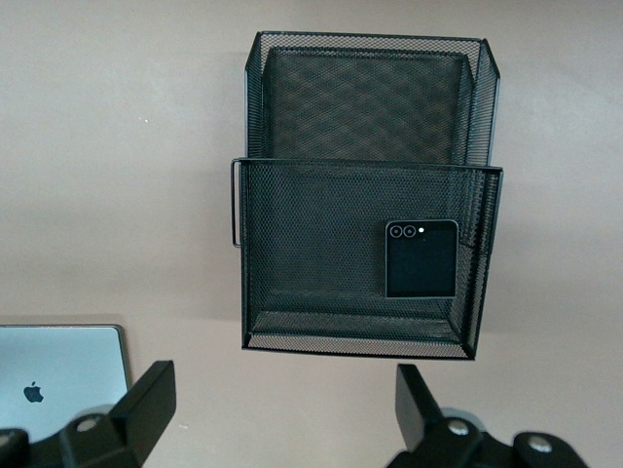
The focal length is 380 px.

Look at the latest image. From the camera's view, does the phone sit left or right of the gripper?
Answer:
right
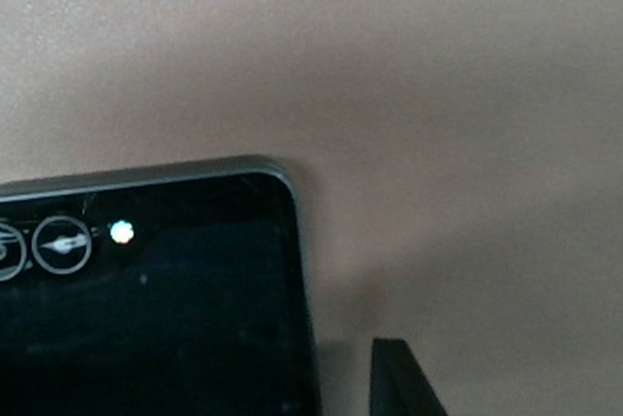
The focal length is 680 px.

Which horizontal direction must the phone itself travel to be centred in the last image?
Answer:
right
